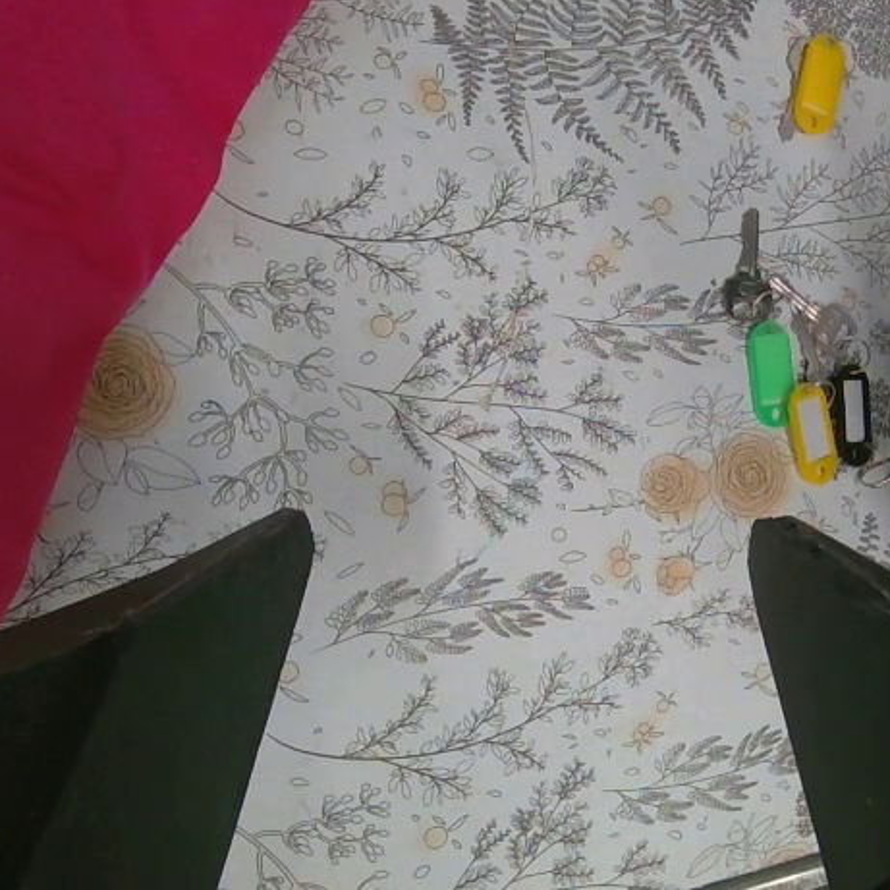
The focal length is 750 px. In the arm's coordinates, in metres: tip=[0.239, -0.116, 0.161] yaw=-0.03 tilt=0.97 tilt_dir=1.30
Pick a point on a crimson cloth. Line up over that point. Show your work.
Crimson cloth: pixel (58, 195)
Going straight down, the gripper lands at: (405, 503)
Offset right in the image ≈ -0.115 m
Offset up in the image ≈ 0.102 m
Image right, in the arm's axes = (cos(yaw), sin(yaw)) = (cos(-0.03), sin(-0.03)) = (1.000, -0.030)
Image up, in the arm's axes = (-sin(yaw), cos(yaw)) = (0.030, 1.000)
Move = offset right × image right + offset up × image up = -0.115 × (1.000, -0.030) + 0.102 × (0.030, 1.000) = (-0.112, 0.105) m
New position = tip + move = (0.239, -0.116) + (-0.112, 0.105) = (0.127, -0.011) m
Length of the move = √((-0.112)² + 0.105²) = 0.154 m
Lined up before moving (within 0.02 m)? 0.154 ≥ 0.02, so no
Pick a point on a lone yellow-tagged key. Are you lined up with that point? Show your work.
Lone yellow-tagged key: pixel (815, 83)
Going straight down, the gripper lands at: (405, 503)
Offset right in the image ≈ 0.189 m
Offset up in the image ≈ 0.196 m
Image right, in the arm's axes = (cos(yaw), sin(yaw)) = (cos(-0.03), sin(-0.03)) = (1.000, -0.030)
Image up, in the arm's axes = (-sin(yaw), cos(yaw)) = (0.030, 1.000)
Move = offset right × image right + offset up × image up = 0.189 × (1.000, -0.030) + 0.196 × (0.030, 1.000) = (0.195, 0.190) m
New position = tip + move = (0.239, -0.116) + (0.195, 0.190) = (0.434, 0.074) m
Length of the move = √(0.195² + 0.190²) = 0.272 m
Lined up (within 0.02 m)? 0.272 ≥ 0.02, so no
